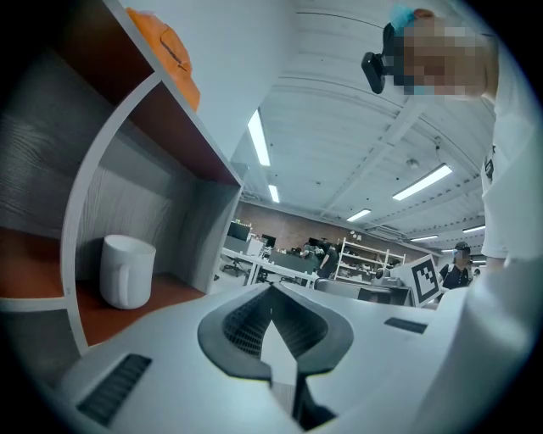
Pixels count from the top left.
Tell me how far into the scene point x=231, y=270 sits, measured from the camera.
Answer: 3.32 m
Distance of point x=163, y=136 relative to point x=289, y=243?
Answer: 4.70 m
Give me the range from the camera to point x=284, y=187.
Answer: 4.07 m
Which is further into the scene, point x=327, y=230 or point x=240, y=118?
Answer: point x=327, y=230
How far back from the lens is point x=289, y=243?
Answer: 4.65 m
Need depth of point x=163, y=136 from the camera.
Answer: 0.15 m
